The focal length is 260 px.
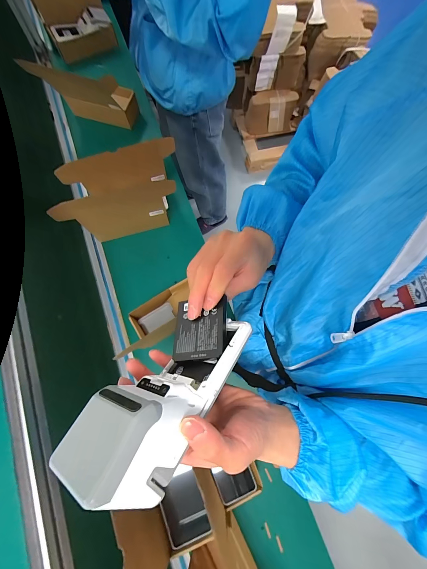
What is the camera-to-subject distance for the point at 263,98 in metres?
1.623

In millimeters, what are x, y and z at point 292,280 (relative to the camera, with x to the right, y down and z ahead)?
(107, -5, 349)

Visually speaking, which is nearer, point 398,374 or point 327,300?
point 398,374

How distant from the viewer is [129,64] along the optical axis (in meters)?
1.048

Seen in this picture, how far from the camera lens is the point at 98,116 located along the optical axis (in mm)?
906

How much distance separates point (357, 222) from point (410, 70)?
0.121m

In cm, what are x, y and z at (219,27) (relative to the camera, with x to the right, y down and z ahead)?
(1.3, -53.5, 53.7)

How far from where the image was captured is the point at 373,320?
10.40 inches

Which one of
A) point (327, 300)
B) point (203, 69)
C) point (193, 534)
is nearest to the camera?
point (327, 300)

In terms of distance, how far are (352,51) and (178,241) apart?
175.1cm

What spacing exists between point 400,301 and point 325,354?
0.125 m

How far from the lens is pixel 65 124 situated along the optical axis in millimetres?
916

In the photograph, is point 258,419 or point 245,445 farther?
point 258,419

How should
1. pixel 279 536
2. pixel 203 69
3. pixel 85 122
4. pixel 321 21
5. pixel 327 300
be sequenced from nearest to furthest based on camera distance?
pixel 327 300 → pixel 279 536 → pixel 203 69 → pixel 85 122 → pixel 321 21

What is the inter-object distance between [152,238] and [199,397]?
0.630 metres

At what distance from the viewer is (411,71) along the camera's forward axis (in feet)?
0.677

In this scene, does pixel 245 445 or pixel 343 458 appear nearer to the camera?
pixel 245 445

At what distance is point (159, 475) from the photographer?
0.624 feet

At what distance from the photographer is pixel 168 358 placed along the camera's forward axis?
0.302m

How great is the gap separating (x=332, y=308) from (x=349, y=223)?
103 millimetres

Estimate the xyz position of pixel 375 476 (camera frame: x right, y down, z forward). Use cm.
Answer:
(17.1, 20.3, 27.3)

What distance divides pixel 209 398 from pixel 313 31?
7.642 ft

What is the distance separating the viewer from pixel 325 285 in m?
0.298
